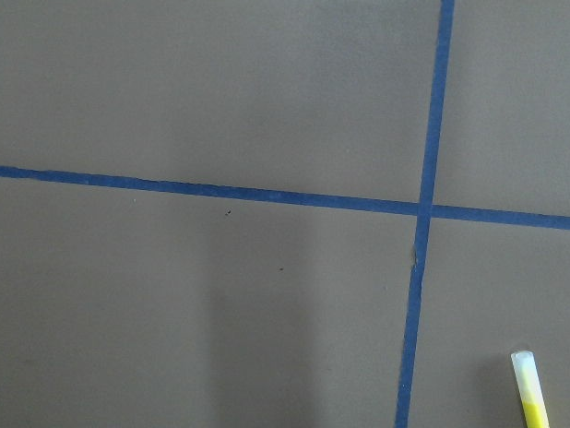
(1) I want to know how far the point at (263, 329) is from the camera. Measure in inches. Format: JSON
Solution: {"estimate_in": 14.2}
(2) i need the depth for the point at (35, 9)
Measure in inches. Format: JSON
Solution: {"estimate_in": 14.7}
(3) Depth of the point at (124, 319) from the viewer (inches)? Format: JSON
Solution: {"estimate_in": 14.7}
(4) Guess how far the point at (141, 41) is from the lens. Measure in inches. Format: JSON
Solution: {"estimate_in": 14.3}
(5) How far from the camera would you say the point at (97, 229) is (inches)? Format: JSON
Solution: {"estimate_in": 14.8}
